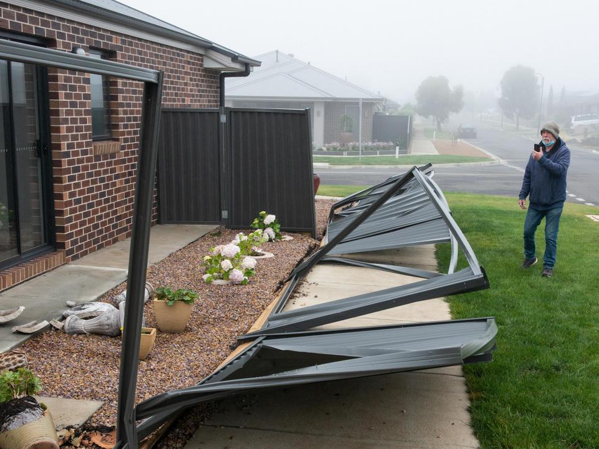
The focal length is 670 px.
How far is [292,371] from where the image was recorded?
3496 millimetres

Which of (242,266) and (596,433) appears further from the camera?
(242,266)

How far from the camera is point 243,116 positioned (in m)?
10.00

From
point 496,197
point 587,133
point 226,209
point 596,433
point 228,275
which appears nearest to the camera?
point 596,433

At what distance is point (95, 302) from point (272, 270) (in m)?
2.31

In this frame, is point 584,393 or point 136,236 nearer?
point 136,236

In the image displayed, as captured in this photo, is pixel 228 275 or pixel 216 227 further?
pixel 216 227

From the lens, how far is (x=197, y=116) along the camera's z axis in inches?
397

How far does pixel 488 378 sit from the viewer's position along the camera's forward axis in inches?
183

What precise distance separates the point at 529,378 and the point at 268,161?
6066 millimetres

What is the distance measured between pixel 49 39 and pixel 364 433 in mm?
5676

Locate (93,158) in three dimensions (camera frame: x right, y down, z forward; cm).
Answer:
(-253, -81, 829)

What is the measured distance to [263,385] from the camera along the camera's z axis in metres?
3.28

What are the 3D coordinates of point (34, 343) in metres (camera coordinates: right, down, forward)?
(-1.98, 0.89, 5.04)

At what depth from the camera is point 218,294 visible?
668 cm

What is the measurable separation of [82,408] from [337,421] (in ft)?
4.94

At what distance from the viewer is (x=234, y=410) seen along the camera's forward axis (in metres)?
4.19

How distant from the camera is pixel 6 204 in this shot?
6706 millimetres

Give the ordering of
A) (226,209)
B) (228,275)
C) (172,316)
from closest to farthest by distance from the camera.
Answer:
(172,316), (228,275), (226,209)

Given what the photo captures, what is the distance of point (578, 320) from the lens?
6079 millimetres

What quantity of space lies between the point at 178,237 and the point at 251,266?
277 centimetres

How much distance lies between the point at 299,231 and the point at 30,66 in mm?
4578

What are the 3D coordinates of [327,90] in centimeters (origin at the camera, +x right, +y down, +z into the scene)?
(163, -788, 3897)
